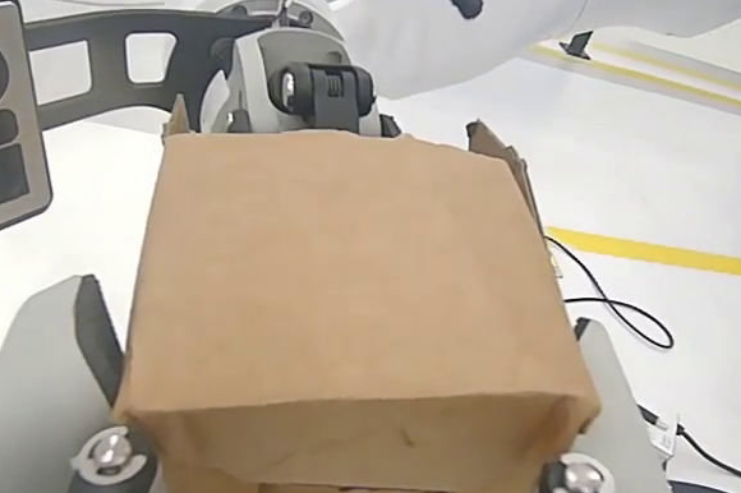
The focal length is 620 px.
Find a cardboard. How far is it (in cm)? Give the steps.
Position in the image: (358, 373)
Endpoints: (125, 374), (586, 369)
Apparent span = sqrt((586 - 125)^2 + (374 - 369)^2) = 461 px
Real span ≈ 7.3 cm
Depth = focal length * real span / apparent span = 620 * 7.3 / 461 = 9.8 cm
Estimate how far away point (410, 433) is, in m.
0.098
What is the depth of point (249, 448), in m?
0.098
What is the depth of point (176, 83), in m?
0.229
